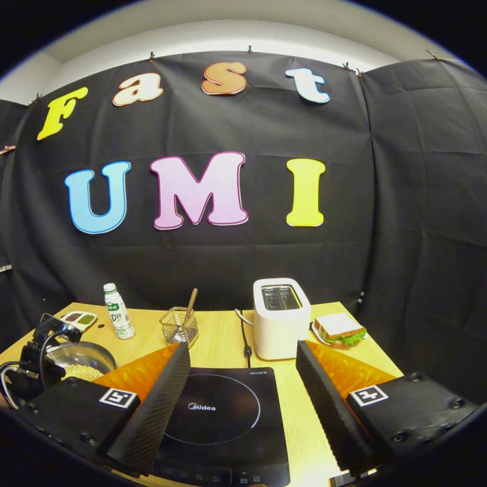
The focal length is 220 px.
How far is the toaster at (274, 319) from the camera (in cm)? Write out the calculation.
Physical size ≈ 12.2 cm
Edge pixels: (253, 319), (310, 319)
Size in pixels = 310 − 253 = 57 px
Depth = focal length × physical size / size in pixels = 220 × 12.2 / 57 = 47.1 cm
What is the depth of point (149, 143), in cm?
73.9
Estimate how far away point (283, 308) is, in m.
0.466
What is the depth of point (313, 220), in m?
0.866
